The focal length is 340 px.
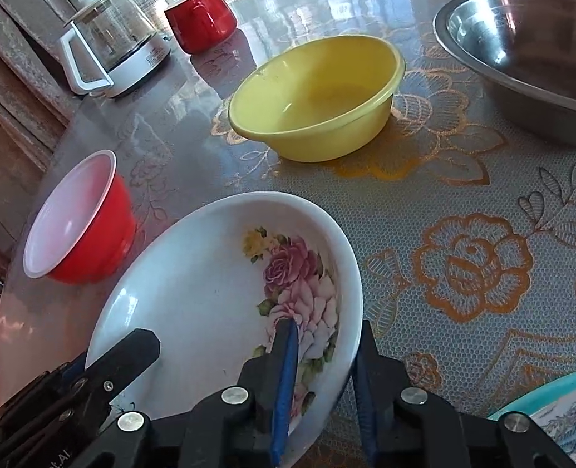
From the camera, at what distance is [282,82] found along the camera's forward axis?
239 millimetres

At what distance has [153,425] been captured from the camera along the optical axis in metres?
0.073

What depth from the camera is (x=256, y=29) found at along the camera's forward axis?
0.408 metres

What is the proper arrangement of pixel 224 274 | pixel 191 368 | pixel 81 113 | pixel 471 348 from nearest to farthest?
1. pixel 471 348
2. pixel 191 368
3. pixel 224 274
4. pixel 81 113

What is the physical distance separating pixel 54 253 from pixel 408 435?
290mm

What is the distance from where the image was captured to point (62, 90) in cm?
73.5

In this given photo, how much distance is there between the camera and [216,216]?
185mm

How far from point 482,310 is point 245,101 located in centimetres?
19.2

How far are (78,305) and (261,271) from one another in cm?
17.9

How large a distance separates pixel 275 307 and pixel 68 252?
5.69 inches

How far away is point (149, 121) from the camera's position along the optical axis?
36.6cm

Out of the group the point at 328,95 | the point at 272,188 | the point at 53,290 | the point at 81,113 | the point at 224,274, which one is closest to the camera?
the point at 224,274

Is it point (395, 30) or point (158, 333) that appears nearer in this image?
point (158, 333)

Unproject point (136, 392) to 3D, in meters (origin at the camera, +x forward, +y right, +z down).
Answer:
(0.158, -0.084, 0.084)

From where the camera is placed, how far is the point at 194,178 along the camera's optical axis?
258mm

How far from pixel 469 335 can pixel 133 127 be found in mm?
406

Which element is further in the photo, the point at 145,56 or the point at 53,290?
the point at 145,56

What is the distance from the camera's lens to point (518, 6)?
0.162 m

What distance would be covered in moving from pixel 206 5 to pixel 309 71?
0.866 feet

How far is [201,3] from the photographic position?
14.71 inches

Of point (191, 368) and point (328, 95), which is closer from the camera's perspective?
point (191, 368)

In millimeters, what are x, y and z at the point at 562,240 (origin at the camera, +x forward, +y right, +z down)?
(125, 131, 2)

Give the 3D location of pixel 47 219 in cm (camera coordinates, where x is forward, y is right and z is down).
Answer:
(25.0, -21.7, -1.4)
